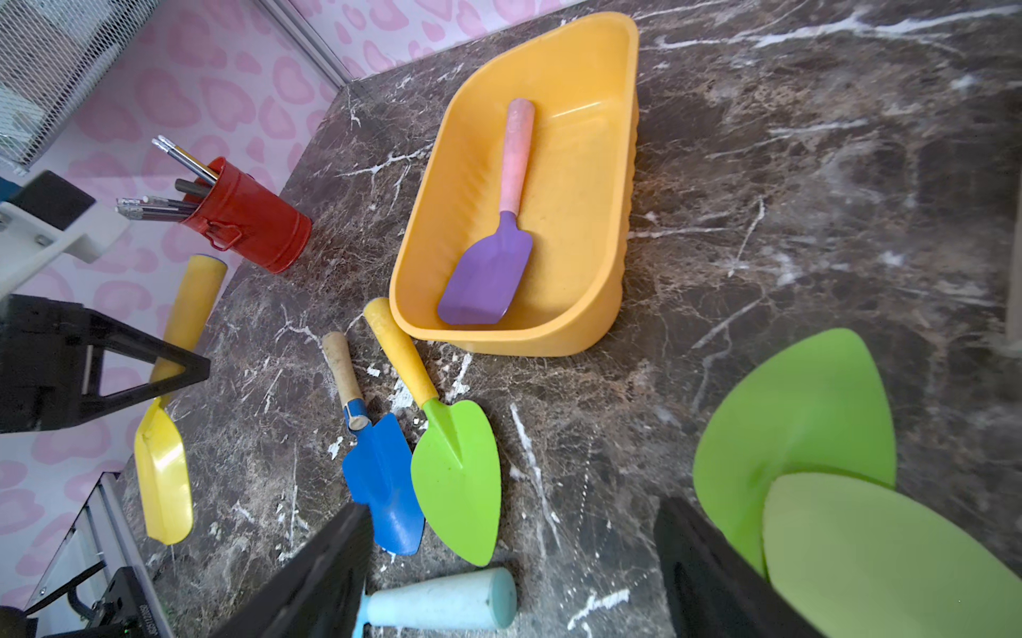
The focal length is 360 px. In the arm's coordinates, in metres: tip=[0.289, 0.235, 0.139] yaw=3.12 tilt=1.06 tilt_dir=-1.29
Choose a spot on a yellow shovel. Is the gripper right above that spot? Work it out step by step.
Yellow shovel: at (165, 488)
Going straight down, the gripper lands at: (621, 533)
Gap right in the picture ≈ -0.278 m
Gap up in the picture ≈ 0.023 m
Picture right, in the arm's axes = (cos(yaw), sin(yaw)) = (cos(3.12), sin(3.12)) = (-1.000, 0.022)
Picture up, in the arm's axes = (-sin(yaw), cos(yaw)) = (-0.022, -1.000)
Move = gap right · picture right + gap up · picture up = -0.278 · (-1.000, 0.022) + 0.023 · (-0.022, -1.000) = (0.277, -0.029) m
Goal = tip + move = (0.289, 0.235) + (0.277, -0.029) = (0.566, 0.206) m
Distance to move = √(0.277² + (-0.029)²) = 0.279 m
Lined up (within 0.02 m)? 0.279 ≥ 0.02, so no
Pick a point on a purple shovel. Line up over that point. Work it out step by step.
Purple shovel: at (491, 267)
Going straight down, the gripper lands at: (621, 533)
Gap right in the picture ≈ -0.070 m
Gap up in the picture ≈ 0.174 m
Picture right, in the arm's axes = (cos(yaw), sin(yaw)) = (cos(3.12), sin(3.12)) = (-1.000, 0.022)
Picture up, in the arm's axes = (-sin(yaw), cos(yaw)) = (-0.022, -1.000)
Move = gap right · picture right + gap up · picture up = -0.070 · (-1.000, 0.022) + 0.174 · (-0.022, -1.000) = (0.066, -0.176) m
Goal = tip + move = (0.289, 0.235) + (0.066, -0.176) = (0.355, 0.059) m
Distance to move = √(0.066² + (-0.176)²) = 0.188 m
Lined up to begin with (within 0.02 m)? 0.188 ≥ 0.02, so no
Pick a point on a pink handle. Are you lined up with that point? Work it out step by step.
Pink handle: at (519, 111)
Going straight down, the gripper lands at: (621, 533)
Gap right in the picture ≈ -0.028 m
Gap up in the picture ≈ 0.297 m
Picture right, in the arm's axes = (cos(yaw), sin(yaw)) = (cos(3.12), sin(3.12)) = (-1.000, 0.022)
Picture up, in the arm's axes = (-sin(yaw), cos(yaw)) = (-0.022, -1.000)
Move = gap right · picture right + gap up · picture up = -0.028 · (-1.000, 0.022) + 0.297 · (-0.022, -1.000) = (0.021, -0.298) m
Goal = tip + move = (0.289, 0.235) + (0.021, -0.298) = (0.310, -0.063) m
Distance to move = √(0.021² + (-0.298)²) = 0.299 m
Lined up (within 0.02 m)? 0.299 ≥ 0.02, so no
